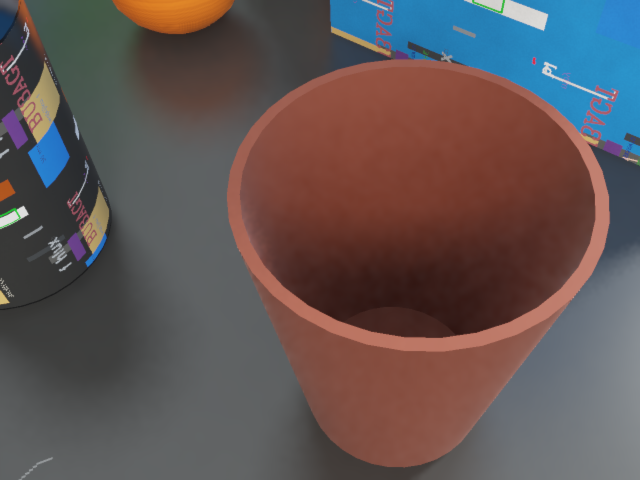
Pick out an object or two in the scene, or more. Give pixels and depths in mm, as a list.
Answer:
- cup [413, 244]: 240 mm

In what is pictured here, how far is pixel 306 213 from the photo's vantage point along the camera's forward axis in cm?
21.3

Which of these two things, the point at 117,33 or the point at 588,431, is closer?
the point at 588,431

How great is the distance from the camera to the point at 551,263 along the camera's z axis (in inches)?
7.35

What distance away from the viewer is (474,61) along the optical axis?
0.322 metres

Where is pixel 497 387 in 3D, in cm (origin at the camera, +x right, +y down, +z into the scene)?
(4.5, 3.7, 18.3)

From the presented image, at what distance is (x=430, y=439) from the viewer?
0.206 meters

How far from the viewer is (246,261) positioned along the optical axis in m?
0.156

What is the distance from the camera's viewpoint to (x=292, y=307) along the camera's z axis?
5.87 inches

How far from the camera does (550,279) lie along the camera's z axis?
184 millimetres

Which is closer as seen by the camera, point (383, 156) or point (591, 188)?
point (591, 188)

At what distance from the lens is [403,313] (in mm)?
264

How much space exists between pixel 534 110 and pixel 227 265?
0.142 metres

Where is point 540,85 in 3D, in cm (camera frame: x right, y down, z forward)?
(9.4, -6.6, 30.9)

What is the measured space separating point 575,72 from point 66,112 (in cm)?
19.7

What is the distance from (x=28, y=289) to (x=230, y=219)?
13.5 cm

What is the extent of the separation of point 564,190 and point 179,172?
0.596ft

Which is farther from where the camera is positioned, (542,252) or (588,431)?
(588,431)
